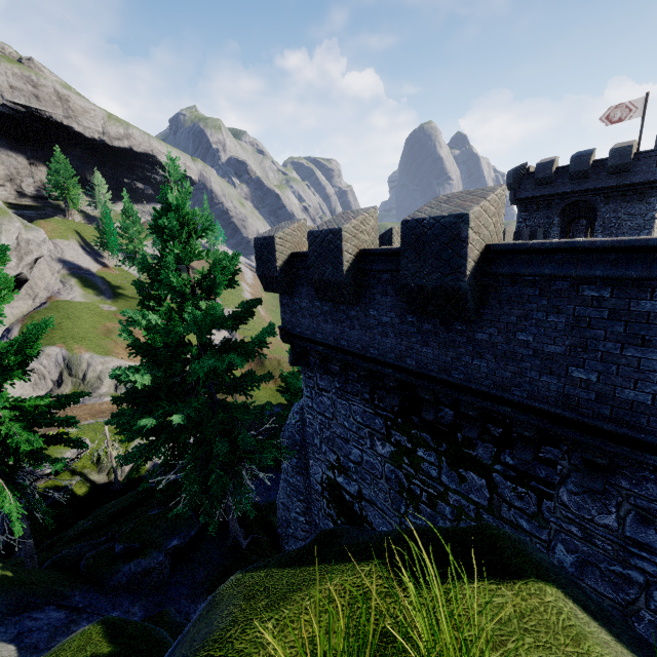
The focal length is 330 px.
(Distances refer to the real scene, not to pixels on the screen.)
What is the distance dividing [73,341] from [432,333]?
151 feet

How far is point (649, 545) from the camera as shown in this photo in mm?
4926

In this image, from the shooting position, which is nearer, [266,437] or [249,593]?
[249,593]

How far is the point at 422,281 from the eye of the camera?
598 centimetres

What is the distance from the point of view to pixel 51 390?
35.8 meters

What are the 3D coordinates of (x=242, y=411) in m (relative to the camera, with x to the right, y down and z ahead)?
(-2.68, 2.59, 10.29)

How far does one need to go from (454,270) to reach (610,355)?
7.91 ft

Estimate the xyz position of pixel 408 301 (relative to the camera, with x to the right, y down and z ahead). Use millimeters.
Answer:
(1571, -537, 6488)

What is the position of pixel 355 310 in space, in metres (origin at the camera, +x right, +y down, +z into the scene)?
(0.68, -0.45, 8.27)

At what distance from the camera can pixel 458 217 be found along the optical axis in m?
5.24

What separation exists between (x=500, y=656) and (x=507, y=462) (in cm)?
477

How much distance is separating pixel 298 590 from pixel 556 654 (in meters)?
1.96

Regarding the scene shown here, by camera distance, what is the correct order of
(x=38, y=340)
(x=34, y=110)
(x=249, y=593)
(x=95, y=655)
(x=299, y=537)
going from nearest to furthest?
(x=249, y=593)
(x=95, y=655)
(x=38, y=340)
(x=299, y=537)
(x=34, y=110)

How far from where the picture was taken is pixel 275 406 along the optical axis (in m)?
39.4

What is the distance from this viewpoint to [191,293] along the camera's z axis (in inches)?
406

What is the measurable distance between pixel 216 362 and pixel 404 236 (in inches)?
222

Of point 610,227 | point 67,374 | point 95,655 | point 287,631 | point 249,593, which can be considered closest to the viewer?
point 287,631

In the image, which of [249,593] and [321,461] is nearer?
[249,593]

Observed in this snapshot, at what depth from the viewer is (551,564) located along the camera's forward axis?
3174 millimetres

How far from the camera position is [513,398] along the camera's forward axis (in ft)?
18.2

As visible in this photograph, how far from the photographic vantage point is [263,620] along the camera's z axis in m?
2.59

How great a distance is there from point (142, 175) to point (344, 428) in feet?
294

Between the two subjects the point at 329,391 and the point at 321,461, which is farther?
the point at 321,461
